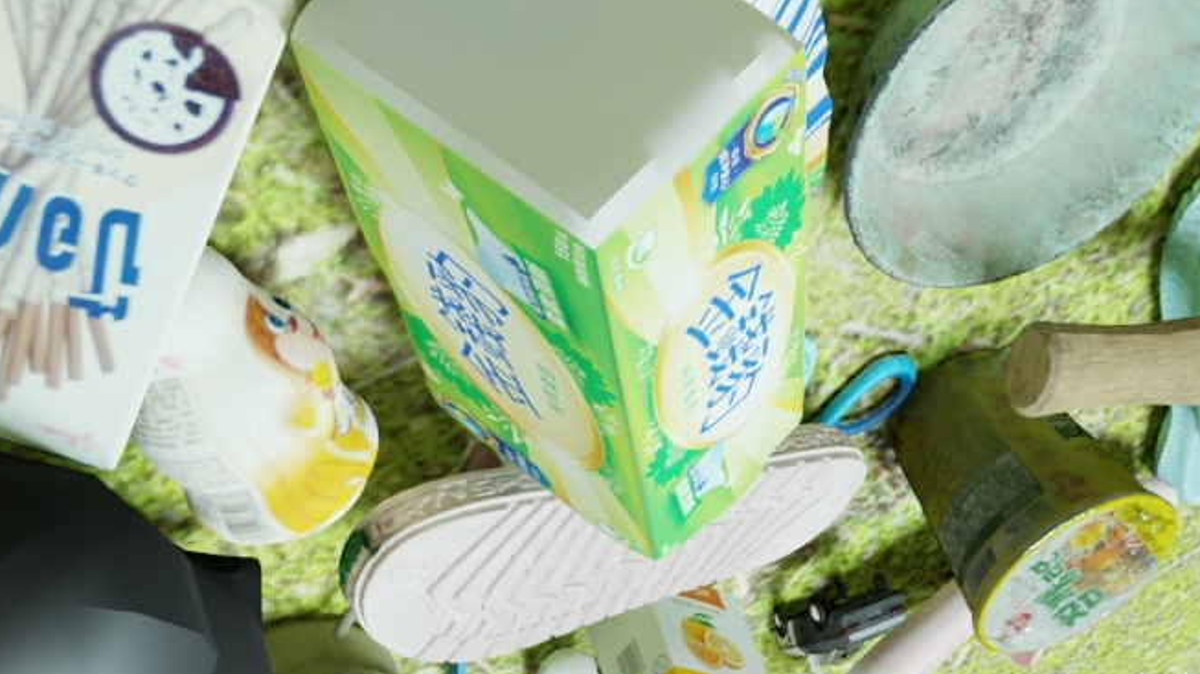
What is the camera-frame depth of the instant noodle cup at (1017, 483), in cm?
73.0
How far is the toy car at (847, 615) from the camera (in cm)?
79.7
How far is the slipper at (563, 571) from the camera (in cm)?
63.5
